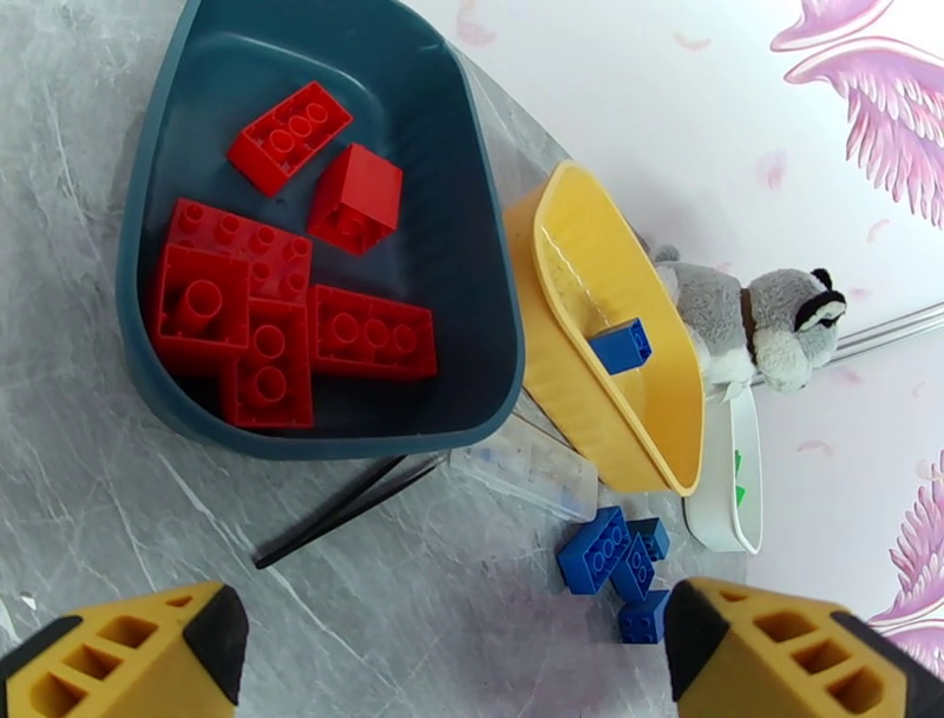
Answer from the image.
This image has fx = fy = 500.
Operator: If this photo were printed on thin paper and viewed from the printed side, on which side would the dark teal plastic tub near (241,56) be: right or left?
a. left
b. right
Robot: a
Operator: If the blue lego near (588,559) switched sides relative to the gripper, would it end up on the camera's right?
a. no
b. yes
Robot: a
